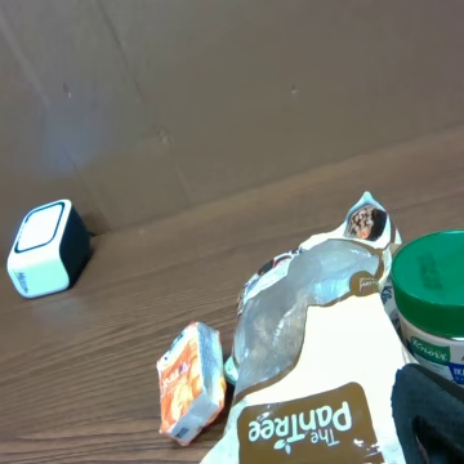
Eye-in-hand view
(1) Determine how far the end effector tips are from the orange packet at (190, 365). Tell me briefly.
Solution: approx 21.6 centimeters
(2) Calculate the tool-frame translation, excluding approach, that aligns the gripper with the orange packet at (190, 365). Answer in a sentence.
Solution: The alignment correction needed for the orange packet at (190, 365) in the gripper frame is 0.4 centimeters to the left and 14.2 centimeters down.
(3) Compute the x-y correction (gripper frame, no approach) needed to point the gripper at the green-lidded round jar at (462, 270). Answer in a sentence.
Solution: It's 14.3 centimeters to the right and 4.0 centimeters down.
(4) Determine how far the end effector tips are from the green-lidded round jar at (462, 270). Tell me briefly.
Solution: approx 19.2 centimeters
